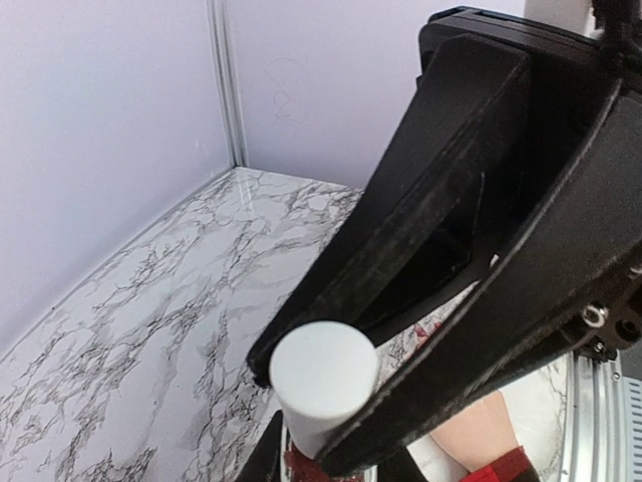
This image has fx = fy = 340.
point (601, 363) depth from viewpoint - 12.5 inches
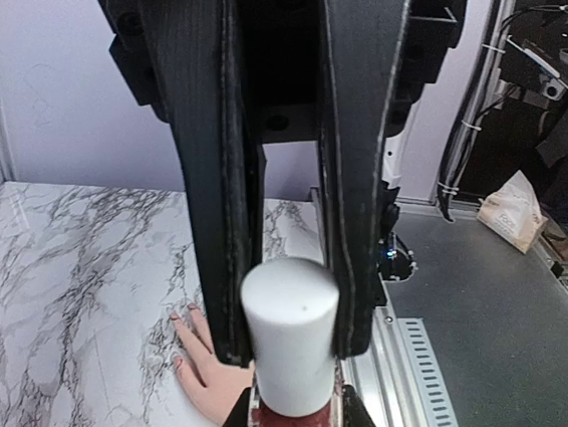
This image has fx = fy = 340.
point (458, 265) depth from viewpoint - 21.0 inches
